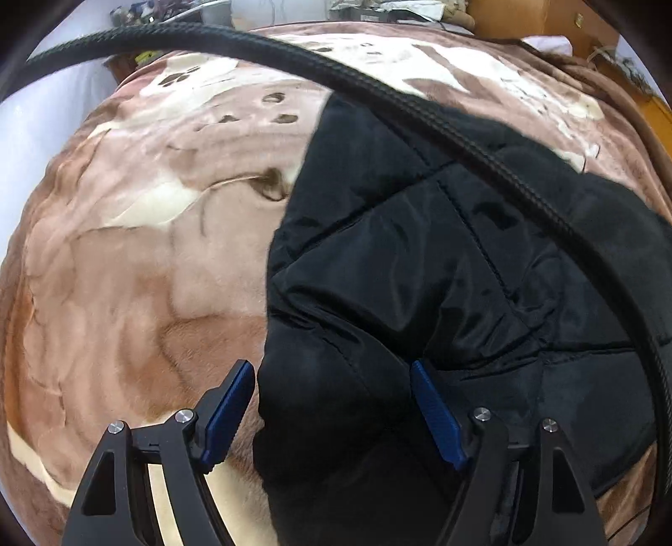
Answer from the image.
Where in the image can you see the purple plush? Not in the image
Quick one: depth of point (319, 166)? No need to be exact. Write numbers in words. Six inches
